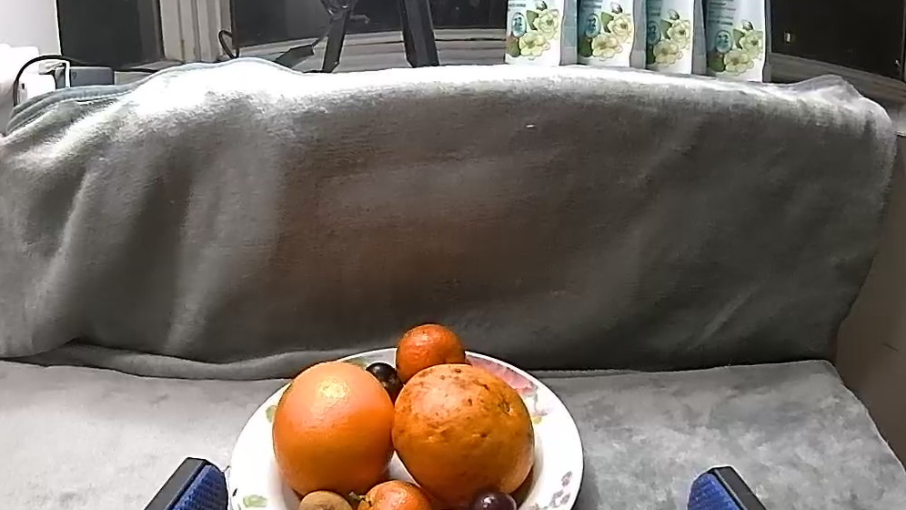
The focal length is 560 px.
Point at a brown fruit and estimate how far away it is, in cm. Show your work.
Pixel: (462, 430)
Edge pixels: (397, 451), (528, 412)
Size in pixels = √((528 - 397)² + (451 - 412)²) = 137 px
Real size ≈ 6.5 cm
Distance = focal length · real size / size in pixels = 560 · 6.5 / 137 = 26.6 cm
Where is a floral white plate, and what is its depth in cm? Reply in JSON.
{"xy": [266, 507], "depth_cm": 25.2}
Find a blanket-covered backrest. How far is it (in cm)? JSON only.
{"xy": [256, 219], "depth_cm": 33.1}
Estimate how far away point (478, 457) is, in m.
0.241
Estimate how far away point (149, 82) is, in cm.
33.5
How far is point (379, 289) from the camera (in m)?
0.363
